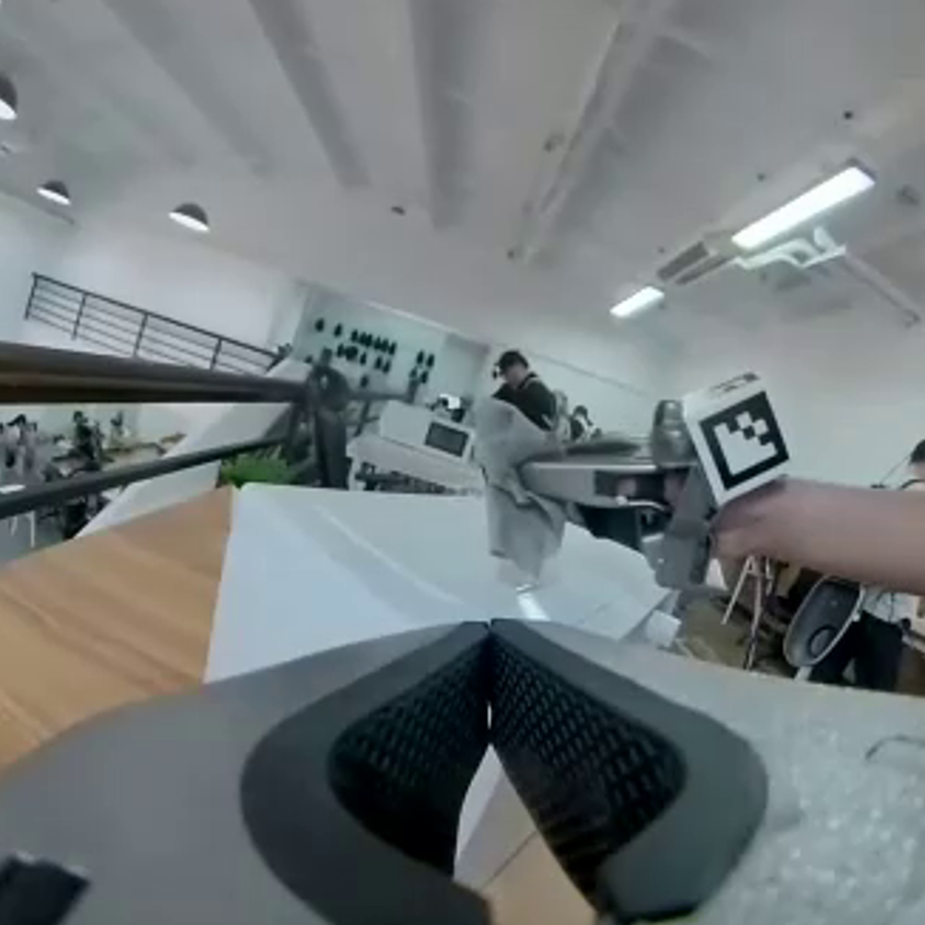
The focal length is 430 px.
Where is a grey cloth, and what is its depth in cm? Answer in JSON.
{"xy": [523, 523], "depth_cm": 32.5}
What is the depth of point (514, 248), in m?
5.768
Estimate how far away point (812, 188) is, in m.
1.946
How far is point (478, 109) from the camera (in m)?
3.354
